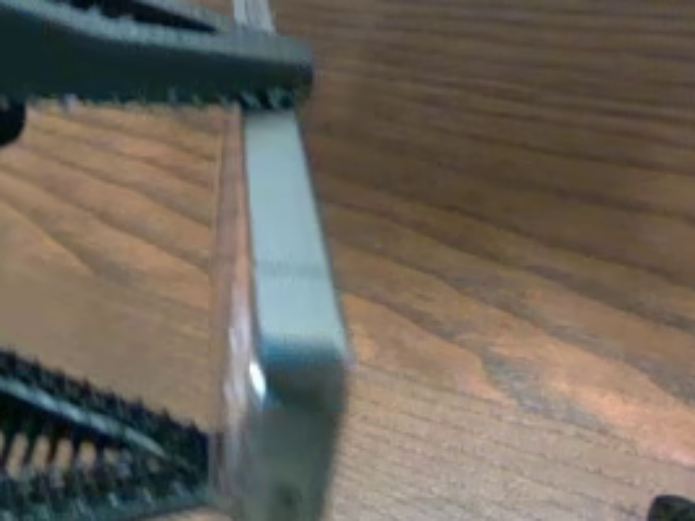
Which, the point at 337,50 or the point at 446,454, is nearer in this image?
the point at 446,454

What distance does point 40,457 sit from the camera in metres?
0.173

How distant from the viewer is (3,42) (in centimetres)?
10.1

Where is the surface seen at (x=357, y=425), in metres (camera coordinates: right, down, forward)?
(0.002, 0.052, 0.267)

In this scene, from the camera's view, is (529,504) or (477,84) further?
(477,84)

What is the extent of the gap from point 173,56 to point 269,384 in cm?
6.0

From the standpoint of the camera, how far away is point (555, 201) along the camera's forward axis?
261 millimetres

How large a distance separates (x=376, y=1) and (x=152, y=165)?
0.105 meters

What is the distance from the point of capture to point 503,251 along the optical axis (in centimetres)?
26.3

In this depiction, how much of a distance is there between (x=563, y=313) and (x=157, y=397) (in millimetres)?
143

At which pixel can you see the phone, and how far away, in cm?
(282,392), 6.9 cm

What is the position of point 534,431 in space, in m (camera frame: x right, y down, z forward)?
(0.051, 0.048, 0.245)

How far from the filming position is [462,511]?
0.809 ft

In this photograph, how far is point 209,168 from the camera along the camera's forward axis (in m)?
0.320

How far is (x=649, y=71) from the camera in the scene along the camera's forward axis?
260mm

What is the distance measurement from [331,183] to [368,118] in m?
0.025

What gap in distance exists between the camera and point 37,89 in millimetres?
105
